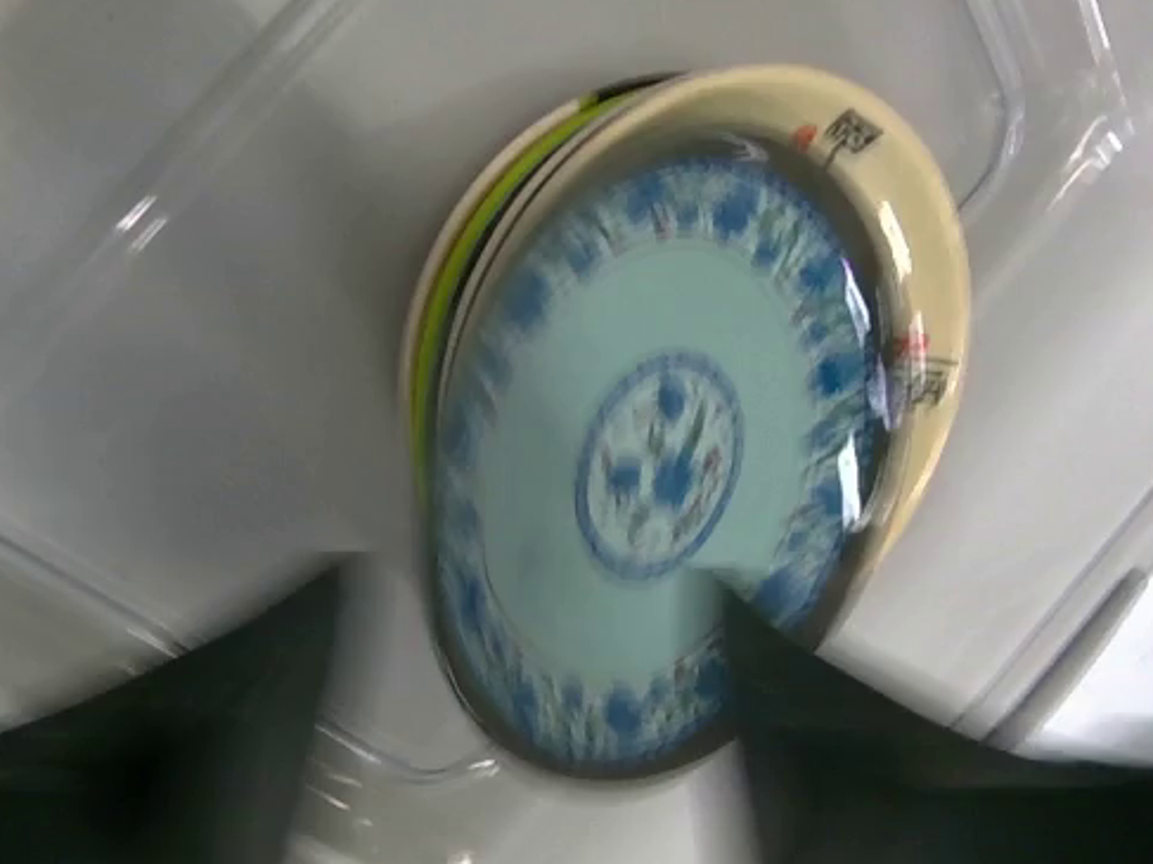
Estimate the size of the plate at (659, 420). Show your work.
Actual size ≈ 14.8 cm
Edge pixels: (561, 770), (739, 159)
Size in the image = √((739 - 561)² + (770 - 159)²) = 636 px
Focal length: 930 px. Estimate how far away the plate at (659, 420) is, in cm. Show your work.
Distance = focal length · actual size / size in the image = 930 · 14.8 / 636 = 21.6 cm
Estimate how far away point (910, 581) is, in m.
0.366
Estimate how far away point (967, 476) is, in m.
0.359
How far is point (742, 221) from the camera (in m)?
0.210
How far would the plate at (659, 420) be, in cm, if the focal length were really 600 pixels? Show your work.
Distance = focal length · actual size / size in the image = 600 · 14.8 / 636 = 14.0 cm
